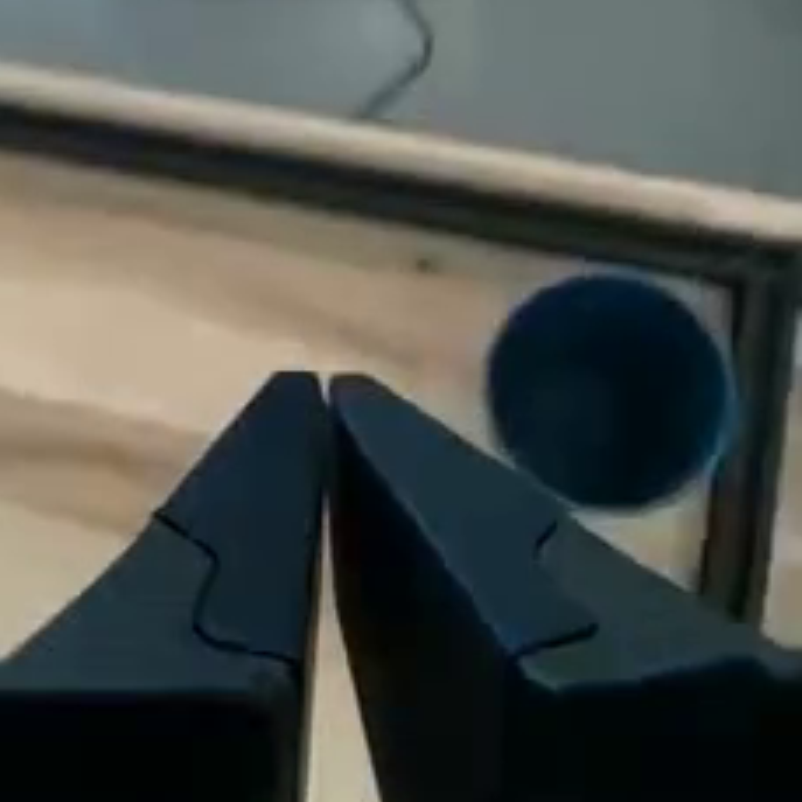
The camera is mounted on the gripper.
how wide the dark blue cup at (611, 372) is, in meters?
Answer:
0.088 meters or so.
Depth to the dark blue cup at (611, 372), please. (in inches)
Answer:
It's about 17.8 inches away.
